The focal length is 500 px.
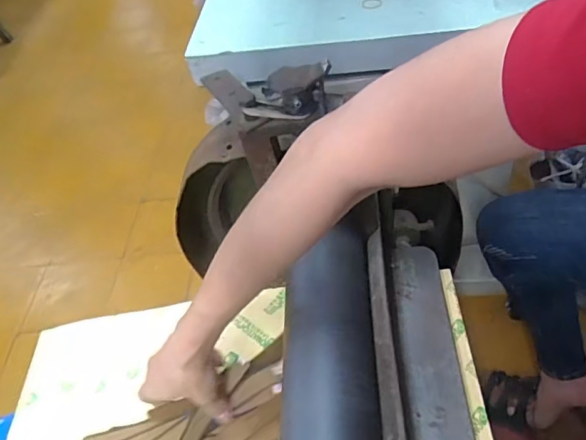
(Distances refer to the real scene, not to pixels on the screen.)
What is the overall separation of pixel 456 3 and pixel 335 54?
0.468 ft

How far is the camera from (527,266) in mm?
598

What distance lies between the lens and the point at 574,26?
0.195m

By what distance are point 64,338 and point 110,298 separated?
649 millimetres

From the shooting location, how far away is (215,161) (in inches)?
20.29

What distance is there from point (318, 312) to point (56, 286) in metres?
1.115

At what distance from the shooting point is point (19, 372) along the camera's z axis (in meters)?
1.236

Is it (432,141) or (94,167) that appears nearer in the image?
(432,141)

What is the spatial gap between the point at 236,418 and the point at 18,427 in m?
0.275

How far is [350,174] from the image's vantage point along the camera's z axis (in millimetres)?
298

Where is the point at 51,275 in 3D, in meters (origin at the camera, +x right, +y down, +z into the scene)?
(-0.608, 0.139, 1.391)

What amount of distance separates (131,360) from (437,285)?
0.376m

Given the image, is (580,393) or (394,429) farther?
(580,393)

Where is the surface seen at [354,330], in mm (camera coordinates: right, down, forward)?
(53, 93, 425)

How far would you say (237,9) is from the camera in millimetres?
587

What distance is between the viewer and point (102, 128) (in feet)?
5.393

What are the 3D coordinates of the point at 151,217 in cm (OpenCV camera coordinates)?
(-36.3, -0.8, 138.6)

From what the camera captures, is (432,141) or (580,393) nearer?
(432,141)

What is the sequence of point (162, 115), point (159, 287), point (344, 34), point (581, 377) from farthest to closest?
1. point (162, 115)
2. point (159, 287)
3. point (581, 377)
4. point (344, 34)

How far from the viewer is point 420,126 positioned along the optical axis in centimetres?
26.1

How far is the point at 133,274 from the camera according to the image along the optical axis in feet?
4.378

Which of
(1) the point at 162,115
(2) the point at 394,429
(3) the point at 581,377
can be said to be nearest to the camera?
(2) the point at 394,429

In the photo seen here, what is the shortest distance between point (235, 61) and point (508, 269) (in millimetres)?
420
